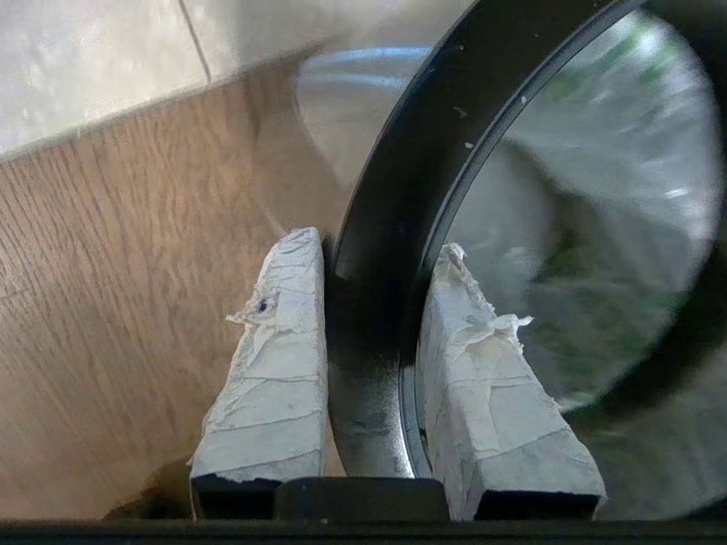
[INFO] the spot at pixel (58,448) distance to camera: 21.9 inches
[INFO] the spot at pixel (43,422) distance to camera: 21.4 inches
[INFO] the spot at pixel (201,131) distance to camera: 19.0 inches
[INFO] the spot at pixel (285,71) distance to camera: 18.9 inches
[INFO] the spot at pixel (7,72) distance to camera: 17.5 inches
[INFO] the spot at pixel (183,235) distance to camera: 20.0 inches
